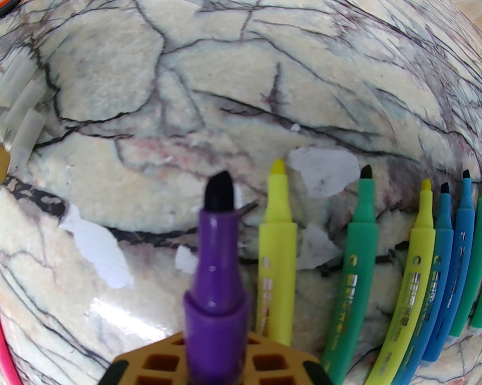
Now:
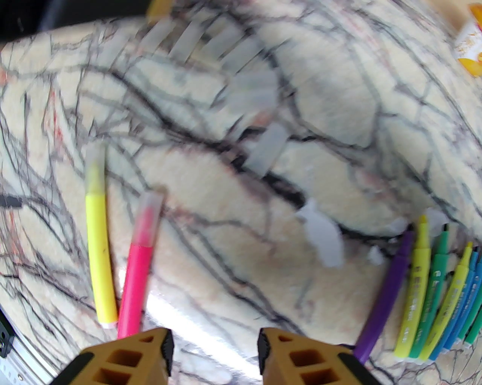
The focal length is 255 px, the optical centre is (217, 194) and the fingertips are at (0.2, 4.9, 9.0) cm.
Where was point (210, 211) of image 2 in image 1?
[9, 244]
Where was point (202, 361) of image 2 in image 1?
out of view
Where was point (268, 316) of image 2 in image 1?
[79, 350]
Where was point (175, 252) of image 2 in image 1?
[2, 288]
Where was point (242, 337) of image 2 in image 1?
[71, 371]
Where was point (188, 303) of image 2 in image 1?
[24, 335]
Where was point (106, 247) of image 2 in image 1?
out of view
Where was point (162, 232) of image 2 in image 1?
out of view
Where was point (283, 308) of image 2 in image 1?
[88, 341]
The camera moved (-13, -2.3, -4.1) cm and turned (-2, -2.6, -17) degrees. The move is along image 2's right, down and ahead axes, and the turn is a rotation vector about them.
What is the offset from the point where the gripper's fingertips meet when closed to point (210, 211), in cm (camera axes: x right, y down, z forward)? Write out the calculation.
Match in image 1: (9, 244)
Lens distortion: too large to triangulate
Depth by eye ≈ 16.5 cm
Right of the camera = (x - centre x) · depth / focal length = (210 - 217) · 16.5 / 255 = -0.5 cm
Down from the camera = (y - centre y) · depth / focal length = (211 - 194) · 16.5 / 255 = 1.1 cm
From the fingertips = (right, down, depth) - fingertips = (-0.5, 1.1, 16.5) - (0.2, 4.9, 9.0) = (-0.7, -3.8, 7.5) cm
Is that point where the fingertips would close? no
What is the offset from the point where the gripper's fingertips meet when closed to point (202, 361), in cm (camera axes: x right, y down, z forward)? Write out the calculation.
Match in image 1: out of view, so can't triangulate
Depth by eye ≈ 15.2 cm
Right of the camera ≈ -1.1 cm
Down from the camera ≈ 12.0 cm
From the fingertips = (right, down, depth) - fingertips = (-1.1, 12.0, 15.2) - (0.2, 4.9, 9.0) = (-1.3, 7.1, 6.2) cm
Is that point where the fingertips would close? no
